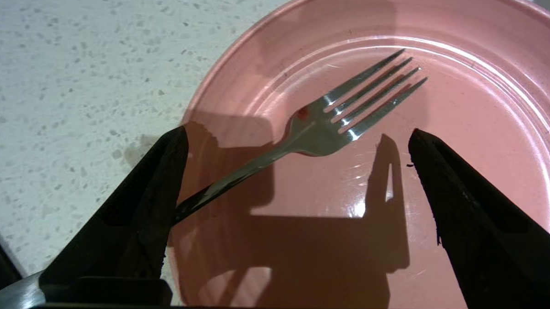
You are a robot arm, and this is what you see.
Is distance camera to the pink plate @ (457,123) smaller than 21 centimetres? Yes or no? Yes
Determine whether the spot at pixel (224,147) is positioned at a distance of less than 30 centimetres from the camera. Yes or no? Yes
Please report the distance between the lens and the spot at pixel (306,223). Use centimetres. 14.0 centimetres
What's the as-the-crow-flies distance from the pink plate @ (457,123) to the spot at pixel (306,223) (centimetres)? 8.4 centimetres
